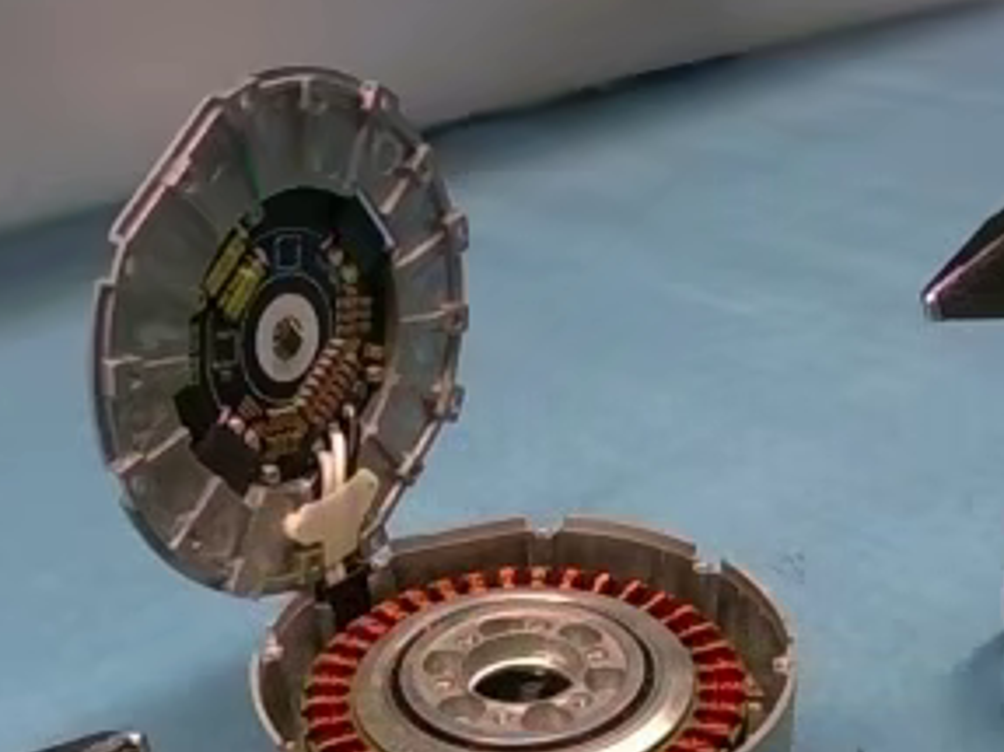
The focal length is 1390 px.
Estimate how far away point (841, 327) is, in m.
0.455
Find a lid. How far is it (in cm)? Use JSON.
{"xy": [278, 302], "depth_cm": 23.5}
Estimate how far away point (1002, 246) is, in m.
0.221
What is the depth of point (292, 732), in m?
0.240
